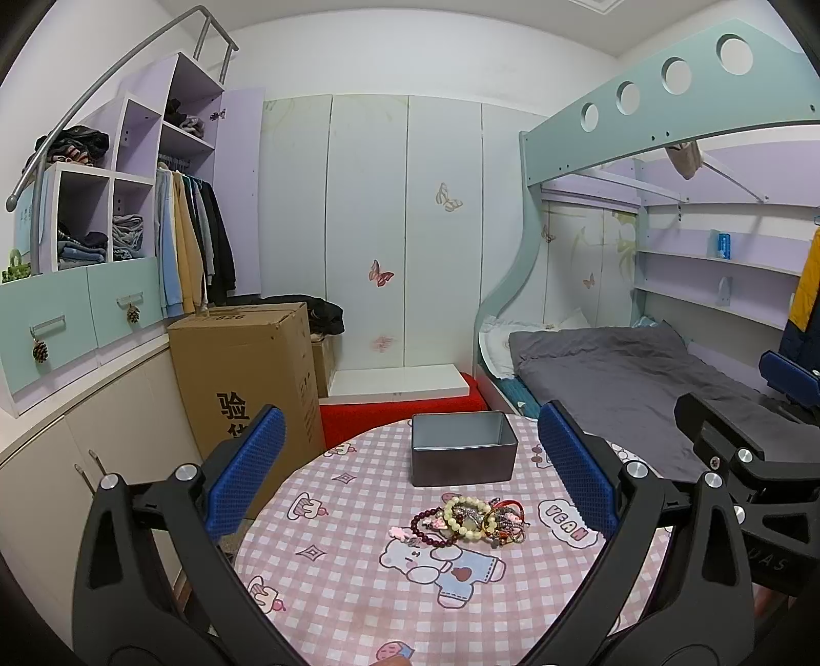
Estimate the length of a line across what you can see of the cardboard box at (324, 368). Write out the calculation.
True size: about 23.8 cm
Edges: (321, 337), (327, 392)
Size in the image = sqrt((327 - 321)^2 + (392 - 337)^2) = 55 px
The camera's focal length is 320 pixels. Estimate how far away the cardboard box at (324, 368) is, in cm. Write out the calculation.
Distance from the camera = focal length * true size / size in the image = 320 * 23.8 / 55 = 138.5 cm
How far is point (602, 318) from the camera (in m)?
1.72
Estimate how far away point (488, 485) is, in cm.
38.2
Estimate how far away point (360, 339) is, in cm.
159.6
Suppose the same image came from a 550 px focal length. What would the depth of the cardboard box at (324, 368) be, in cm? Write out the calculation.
Distance from the camera = focal length * true size / size in the image = 550 * 23.8 / 55 = 238.0 cm
